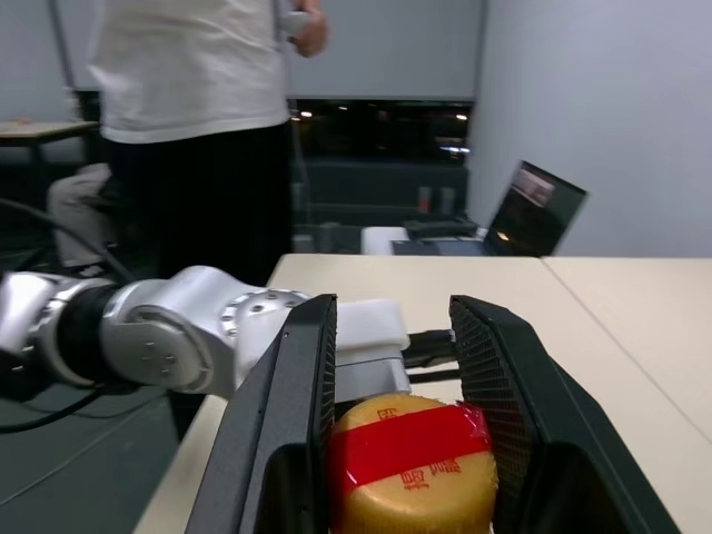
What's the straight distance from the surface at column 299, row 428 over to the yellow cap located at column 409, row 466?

2.1 centimetres

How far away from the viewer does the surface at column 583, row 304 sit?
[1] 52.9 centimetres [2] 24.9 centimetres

1

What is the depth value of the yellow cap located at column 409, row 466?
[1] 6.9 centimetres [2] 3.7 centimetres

1

